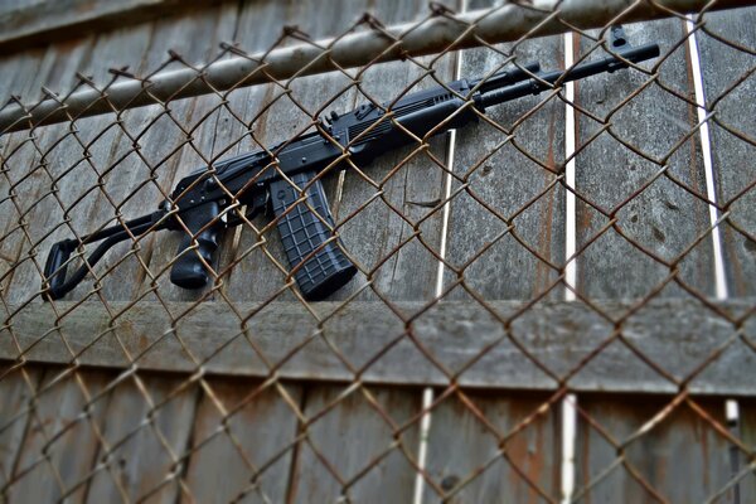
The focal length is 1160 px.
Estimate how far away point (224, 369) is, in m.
1.300
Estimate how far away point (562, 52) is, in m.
1.679
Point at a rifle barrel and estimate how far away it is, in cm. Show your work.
Position in the image: (568, 74)
Opposite edges: (478, 102), (658, 48)
Size in the image = √((658 - 478)² + (102 - 48)²) = 188 px
Physical size ≈ 25.3 cm
Distance from the camera = focal length × physical size / size in the image = 1160 × 25.3 / 188 = 156.1 cm
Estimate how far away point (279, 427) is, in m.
1.269
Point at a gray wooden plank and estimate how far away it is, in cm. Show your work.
Position in the image: (629, 174)
Opposite edges: (639, 25), (641, 295)
Size in the image = √((641 - 639)² + (295 - 25)²) = 270 px
Physical size ≈ 34.0 cm
Distance from the camera = focal length × physical size / size in the image = 1160 × 34.0 / 270 = 146.1 cm
